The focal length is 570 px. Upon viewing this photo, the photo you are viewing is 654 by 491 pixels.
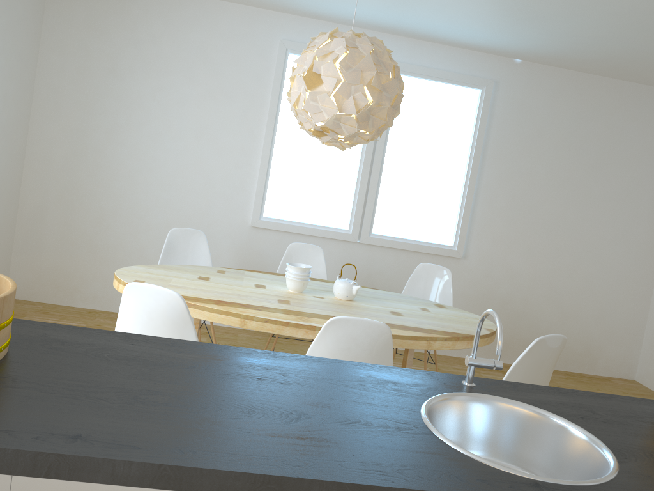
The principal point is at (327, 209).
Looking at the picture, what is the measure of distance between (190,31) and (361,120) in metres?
2.42

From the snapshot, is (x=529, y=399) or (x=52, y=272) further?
(x=52, y=272)

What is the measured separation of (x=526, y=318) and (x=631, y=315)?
1.02 metres

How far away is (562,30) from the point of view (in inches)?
157

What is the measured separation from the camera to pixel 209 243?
15.8 feet

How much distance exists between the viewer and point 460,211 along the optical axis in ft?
16.4

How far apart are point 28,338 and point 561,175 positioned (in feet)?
15.6

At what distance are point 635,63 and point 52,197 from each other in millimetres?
4828

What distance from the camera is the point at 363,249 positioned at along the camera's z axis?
4950mm

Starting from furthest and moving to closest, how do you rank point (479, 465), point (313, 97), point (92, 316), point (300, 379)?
point (92, 316) → point (313, 97) → point (300, 379) → point (479, 465)

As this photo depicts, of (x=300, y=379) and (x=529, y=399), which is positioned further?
(x=529, y=399)

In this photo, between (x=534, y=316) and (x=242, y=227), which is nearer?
(x=242, y=227)

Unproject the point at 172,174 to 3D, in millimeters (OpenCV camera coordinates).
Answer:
(-1289, -292, 4725)

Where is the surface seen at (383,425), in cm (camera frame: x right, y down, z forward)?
(11, 43, 114)

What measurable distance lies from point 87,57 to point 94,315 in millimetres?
2093

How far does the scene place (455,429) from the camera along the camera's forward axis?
1.37m

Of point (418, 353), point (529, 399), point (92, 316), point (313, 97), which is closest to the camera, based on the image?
point (529, 399)

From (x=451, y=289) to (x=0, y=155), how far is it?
3.46 m

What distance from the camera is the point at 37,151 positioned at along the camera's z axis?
4.60 metres

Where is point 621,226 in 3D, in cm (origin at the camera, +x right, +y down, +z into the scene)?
(271, 15, 519)

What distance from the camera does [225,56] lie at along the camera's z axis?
4697 millimetres

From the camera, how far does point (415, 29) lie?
4.55 meters

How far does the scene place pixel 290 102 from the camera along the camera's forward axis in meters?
3.00
